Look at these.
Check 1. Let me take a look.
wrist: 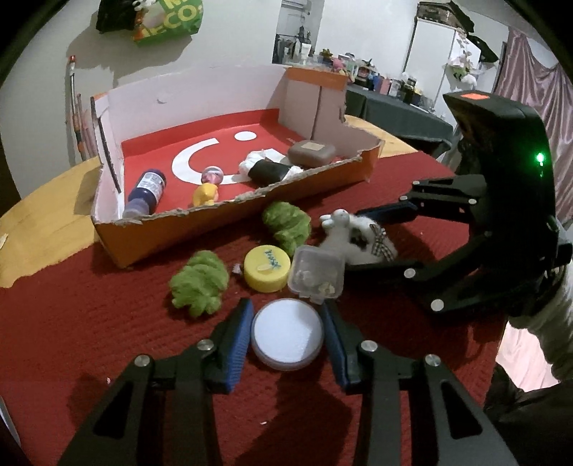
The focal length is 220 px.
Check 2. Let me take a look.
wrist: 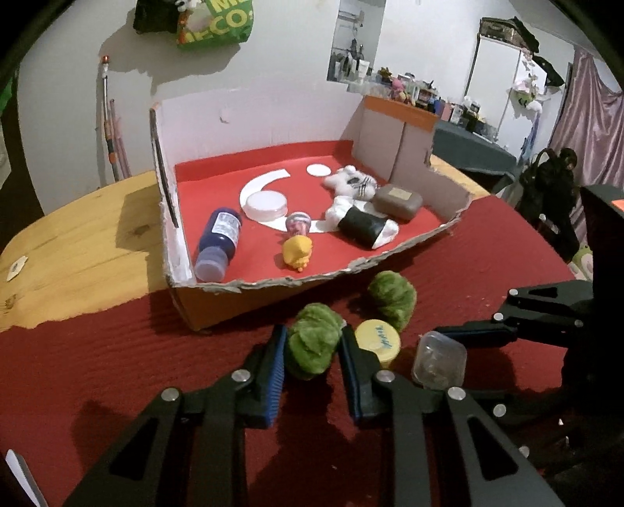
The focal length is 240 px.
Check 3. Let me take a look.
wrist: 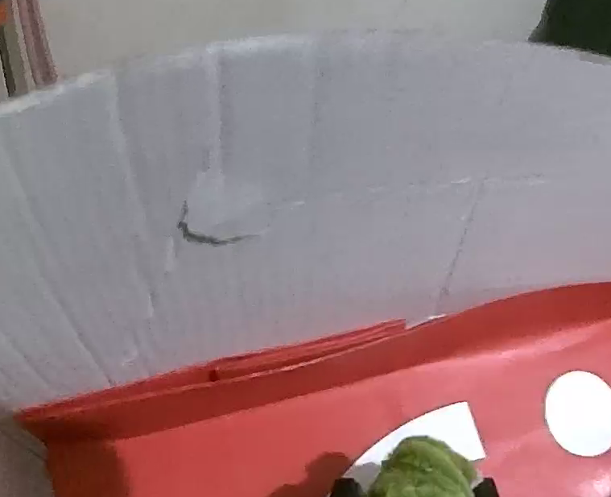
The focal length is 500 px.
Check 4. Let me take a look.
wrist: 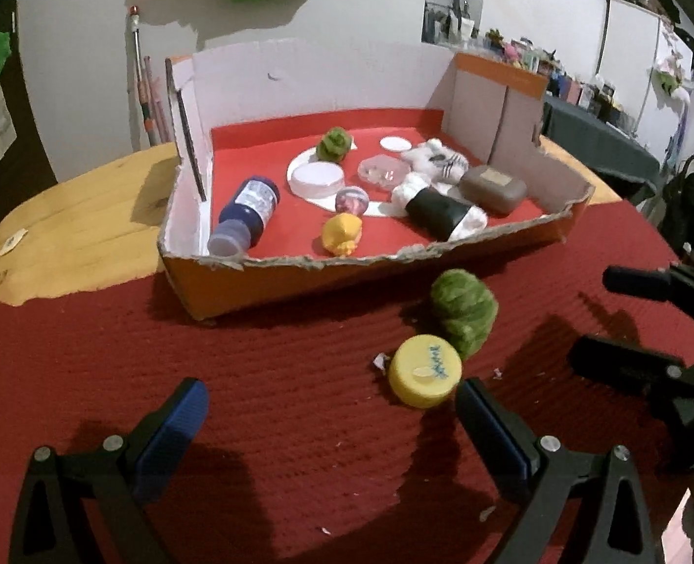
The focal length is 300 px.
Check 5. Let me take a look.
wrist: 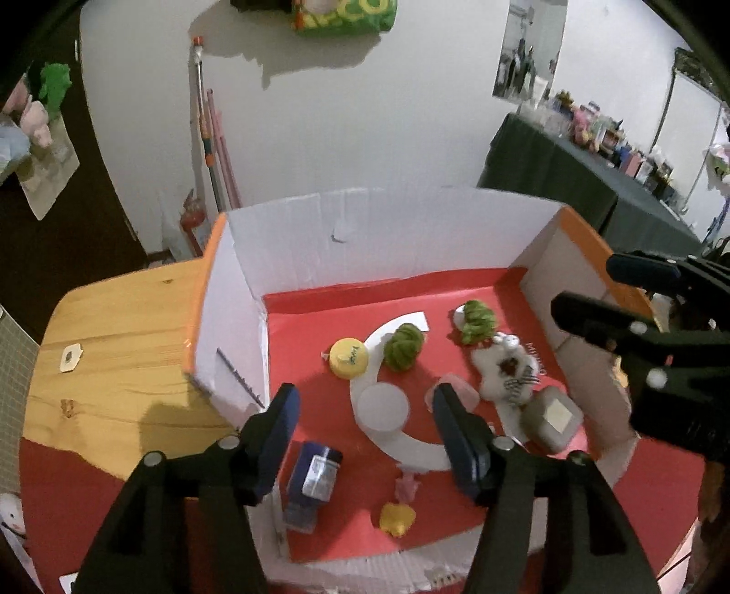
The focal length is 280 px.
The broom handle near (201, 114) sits 75.8cm from the camera.
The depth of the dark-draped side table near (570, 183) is 66.9cm.
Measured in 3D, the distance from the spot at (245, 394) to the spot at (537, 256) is 31.2cm.
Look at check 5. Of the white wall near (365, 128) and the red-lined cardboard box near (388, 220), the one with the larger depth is the white wall.
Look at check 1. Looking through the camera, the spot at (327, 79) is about 23.5cm away.
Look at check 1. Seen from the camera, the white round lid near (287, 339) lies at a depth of 11.1cm.
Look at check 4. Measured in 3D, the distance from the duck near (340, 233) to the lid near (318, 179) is 7.6cm.
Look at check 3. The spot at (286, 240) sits 10.8cm from the camera.
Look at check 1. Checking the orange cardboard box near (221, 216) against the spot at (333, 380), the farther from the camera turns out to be the orange cardboard box near (221, 216).
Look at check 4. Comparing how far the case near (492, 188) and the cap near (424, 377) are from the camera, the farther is the case.
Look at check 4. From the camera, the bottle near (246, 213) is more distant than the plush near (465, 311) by 2.6cm.
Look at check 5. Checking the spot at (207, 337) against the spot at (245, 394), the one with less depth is the spot at (207, 337).
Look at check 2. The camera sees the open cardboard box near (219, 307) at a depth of 12.6cm.
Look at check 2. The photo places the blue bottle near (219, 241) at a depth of 15.5cm.
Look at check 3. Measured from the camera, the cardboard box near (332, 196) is 10.2cm away.
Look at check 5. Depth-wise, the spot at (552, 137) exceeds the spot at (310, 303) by 46.7cm.
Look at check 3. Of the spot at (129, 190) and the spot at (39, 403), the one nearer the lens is the spot at (129, 190).
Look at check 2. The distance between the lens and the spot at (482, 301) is 18.8cm.
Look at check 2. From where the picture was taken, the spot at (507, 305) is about 13.2cm away.
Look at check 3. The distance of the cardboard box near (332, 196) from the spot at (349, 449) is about 8.4cm.
